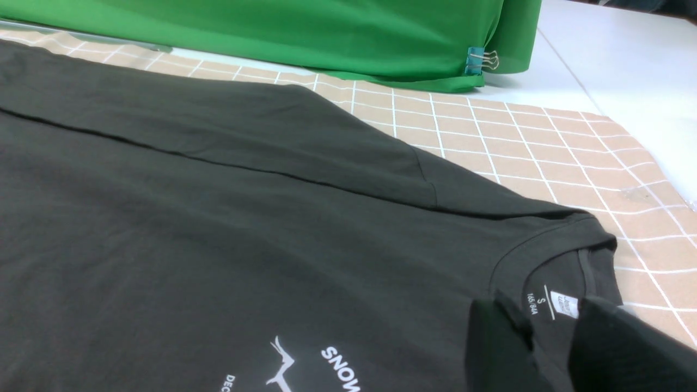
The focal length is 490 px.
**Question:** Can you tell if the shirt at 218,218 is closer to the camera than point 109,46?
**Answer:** yes

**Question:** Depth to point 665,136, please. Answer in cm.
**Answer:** 59

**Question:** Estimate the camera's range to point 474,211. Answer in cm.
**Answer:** 41

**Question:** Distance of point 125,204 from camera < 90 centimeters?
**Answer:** yes

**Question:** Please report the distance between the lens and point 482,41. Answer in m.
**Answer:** 0.60

